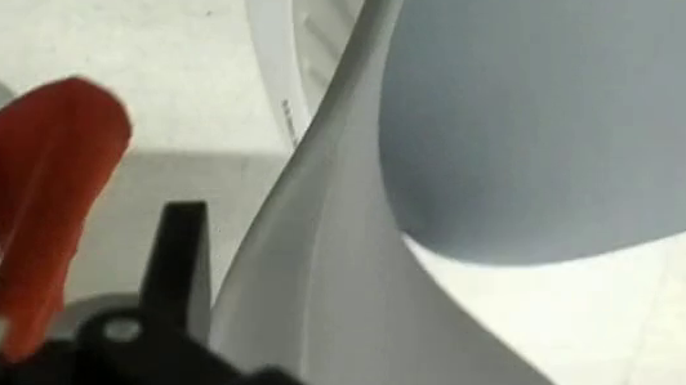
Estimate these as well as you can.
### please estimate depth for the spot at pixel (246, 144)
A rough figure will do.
Around 137 centimetres.

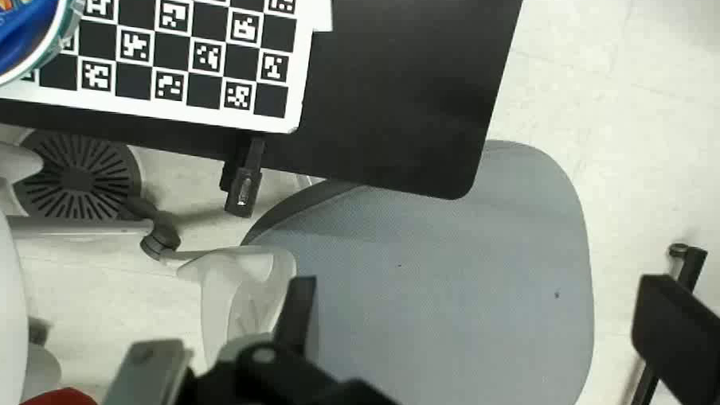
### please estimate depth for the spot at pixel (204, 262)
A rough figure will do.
Around 67 centimetres.

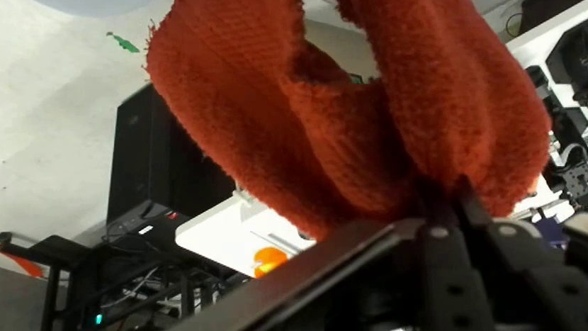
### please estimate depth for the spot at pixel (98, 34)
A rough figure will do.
Around 149 centimetres.

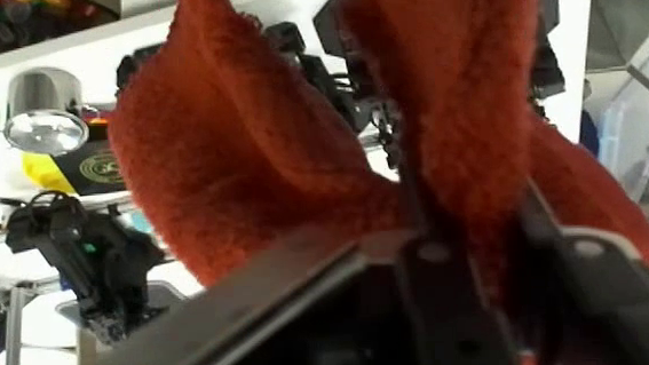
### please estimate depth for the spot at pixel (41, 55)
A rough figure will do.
Around 95 centimetres.

